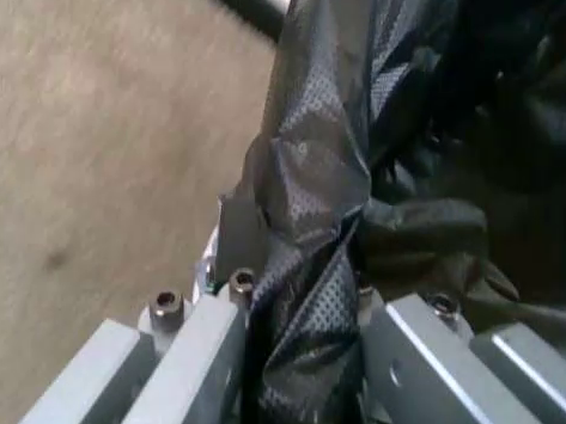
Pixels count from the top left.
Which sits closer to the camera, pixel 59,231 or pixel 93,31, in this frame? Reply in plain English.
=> Pixel 59,231 is closer.
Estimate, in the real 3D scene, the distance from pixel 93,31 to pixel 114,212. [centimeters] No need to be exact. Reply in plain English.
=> 16 centimeters
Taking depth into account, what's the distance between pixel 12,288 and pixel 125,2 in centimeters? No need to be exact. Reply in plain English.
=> They're about 28 centimeters apart.
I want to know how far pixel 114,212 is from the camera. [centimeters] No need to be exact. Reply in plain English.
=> 40 centimeters or so.
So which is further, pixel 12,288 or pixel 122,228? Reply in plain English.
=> Pixel 122,228.
